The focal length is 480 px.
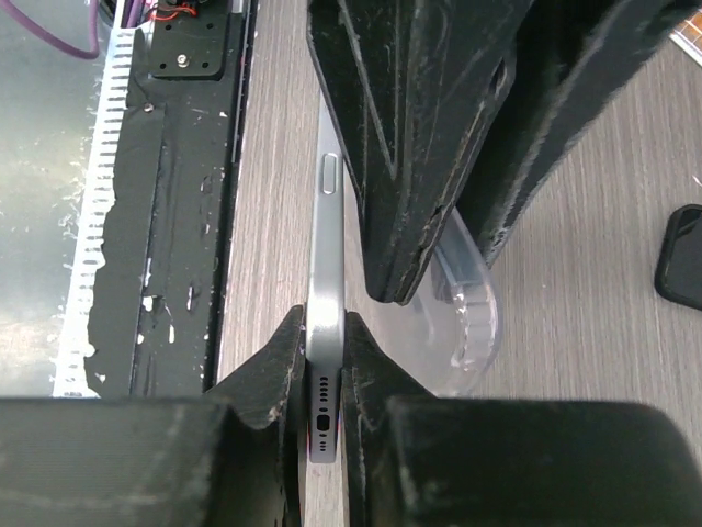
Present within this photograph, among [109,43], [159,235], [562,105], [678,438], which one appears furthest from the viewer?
[109,43]

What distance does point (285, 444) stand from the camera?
0.08 meters

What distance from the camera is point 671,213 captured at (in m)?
0.37

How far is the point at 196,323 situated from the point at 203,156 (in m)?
0.15

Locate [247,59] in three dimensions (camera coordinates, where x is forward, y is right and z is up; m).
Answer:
(0.434, -0.096, 0.188)

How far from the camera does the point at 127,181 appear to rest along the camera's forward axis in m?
0.41

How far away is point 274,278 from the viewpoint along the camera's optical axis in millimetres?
387

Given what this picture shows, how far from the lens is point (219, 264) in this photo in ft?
1.30

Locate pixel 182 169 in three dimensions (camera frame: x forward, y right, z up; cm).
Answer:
(41.1, -14.8, 8.2)

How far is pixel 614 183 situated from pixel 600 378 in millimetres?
152

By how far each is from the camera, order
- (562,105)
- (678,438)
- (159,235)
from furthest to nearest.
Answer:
(159,235), (562,105), (678,438)

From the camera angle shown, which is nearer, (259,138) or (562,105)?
(562,105)

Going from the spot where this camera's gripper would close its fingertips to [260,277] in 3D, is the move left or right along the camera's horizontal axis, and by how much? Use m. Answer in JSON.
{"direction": "left", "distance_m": 0.067}

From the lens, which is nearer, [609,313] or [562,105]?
[562,105]

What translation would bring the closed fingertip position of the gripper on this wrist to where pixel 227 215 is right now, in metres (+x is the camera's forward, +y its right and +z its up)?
(0.261, -0.100, 0.059)

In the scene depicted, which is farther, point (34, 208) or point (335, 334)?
point (34, 208)

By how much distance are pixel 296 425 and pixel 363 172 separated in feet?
0.20

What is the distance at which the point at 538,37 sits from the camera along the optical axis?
0.278 ft

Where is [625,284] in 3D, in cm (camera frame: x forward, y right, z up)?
(36.5, 20.8, -1.6)

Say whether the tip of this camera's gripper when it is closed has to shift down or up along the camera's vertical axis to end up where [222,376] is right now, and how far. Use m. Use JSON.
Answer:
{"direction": "down", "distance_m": 0.073}

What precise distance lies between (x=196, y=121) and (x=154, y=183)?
2.67 inches

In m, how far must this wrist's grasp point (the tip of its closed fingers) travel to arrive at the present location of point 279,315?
0.24

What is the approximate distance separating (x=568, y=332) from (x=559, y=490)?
364mm

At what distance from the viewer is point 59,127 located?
427 millimetres

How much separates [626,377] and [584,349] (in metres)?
0.04

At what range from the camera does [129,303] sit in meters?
0.39

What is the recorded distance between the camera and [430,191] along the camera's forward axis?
0.324 ft
